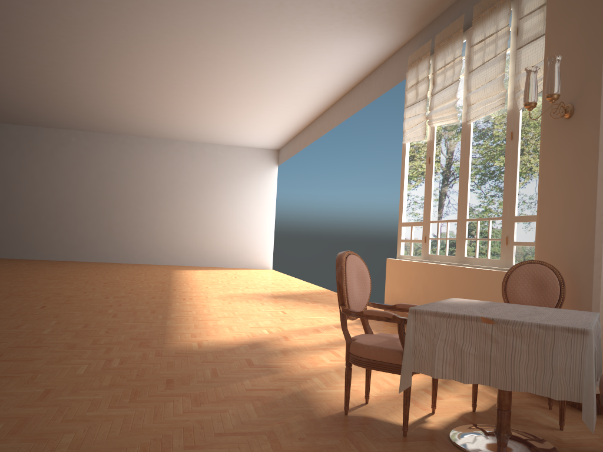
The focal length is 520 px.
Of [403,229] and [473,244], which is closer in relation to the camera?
[473,244]

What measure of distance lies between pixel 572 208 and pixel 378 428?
1.96 meters

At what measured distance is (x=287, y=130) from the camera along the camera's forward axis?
14.4 metres

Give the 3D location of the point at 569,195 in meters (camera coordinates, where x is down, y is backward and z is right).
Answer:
(-0.25, -3.50, 1.79)

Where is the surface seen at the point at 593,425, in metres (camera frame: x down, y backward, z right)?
(0.77, -2.08, 1.16)

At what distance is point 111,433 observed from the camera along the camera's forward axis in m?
2.50

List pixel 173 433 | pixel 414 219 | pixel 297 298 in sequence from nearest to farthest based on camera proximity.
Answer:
pixel 173 433 → pixel 414 219 → pixel 297 298

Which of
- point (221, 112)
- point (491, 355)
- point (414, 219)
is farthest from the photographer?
point (221, 112)

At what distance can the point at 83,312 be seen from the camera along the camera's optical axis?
6156 millimetres

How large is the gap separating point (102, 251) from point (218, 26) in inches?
416

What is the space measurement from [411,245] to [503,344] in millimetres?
4700

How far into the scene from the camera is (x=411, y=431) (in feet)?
9.02

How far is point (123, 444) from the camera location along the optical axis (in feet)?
7.83

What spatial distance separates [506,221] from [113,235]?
539 inches

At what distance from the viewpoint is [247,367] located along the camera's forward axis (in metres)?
3.93

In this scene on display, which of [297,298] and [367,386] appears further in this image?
[297,298]

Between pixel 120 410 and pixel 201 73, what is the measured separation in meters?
8.00

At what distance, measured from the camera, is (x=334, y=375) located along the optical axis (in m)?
3.83

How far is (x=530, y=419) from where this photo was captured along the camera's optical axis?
3.06 m

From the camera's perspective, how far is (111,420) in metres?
2.68

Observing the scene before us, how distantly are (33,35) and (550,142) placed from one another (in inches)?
313

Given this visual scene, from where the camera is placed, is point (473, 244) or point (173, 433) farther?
point (473, 244)

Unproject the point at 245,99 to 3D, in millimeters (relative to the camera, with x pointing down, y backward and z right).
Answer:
(-2893, -11388, -1214)
